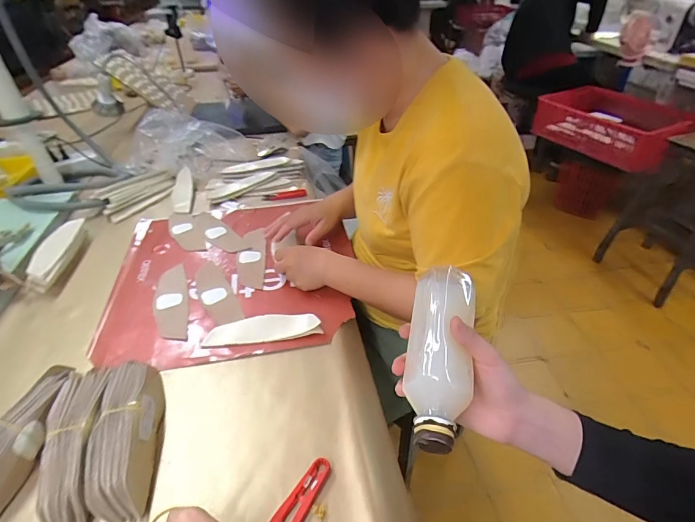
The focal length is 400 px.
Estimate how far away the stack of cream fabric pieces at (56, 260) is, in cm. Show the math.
Edges: (82, 218), (29, 290)
Physical size ≈ 16.1 cm
Size in the image = √((82 - 29)² + (290 - 218)²) = 89 px
Distance = focal length × physical size / size in the image = 400 × 16.1 / 89 = 72.4 cm
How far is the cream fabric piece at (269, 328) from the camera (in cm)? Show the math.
Edges: (205, 336), (320, 322)
Physical size ≈ 17.1 cm
Size in the image = √((320 - 205)² + (336 - 322)²) = 116 px
Distance = focal length × physical size / size in the image = 400 × 17.1 / 116 = 59.0 cm
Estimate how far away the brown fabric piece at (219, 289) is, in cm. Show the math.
Edges: (202, 265), (234, 321)
Physical size ≈ 10.7 cm
Size in the image = √((234 - 202)² + (321 - 265)²) = 64 px
Distance = focal length × physical size / size in the image = 400 × 10.7 / 64 = 66.9 cm
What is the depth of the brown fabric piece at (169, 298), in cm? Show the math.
Edges: (171, 267), (171, 340)
Physical size ≈ 11.6 cm
Size in the image = 340 - 267 = 73 px
Distance = focal length × physical size / size in the image = 400 × 11.6 / 73 = 63.6 cm
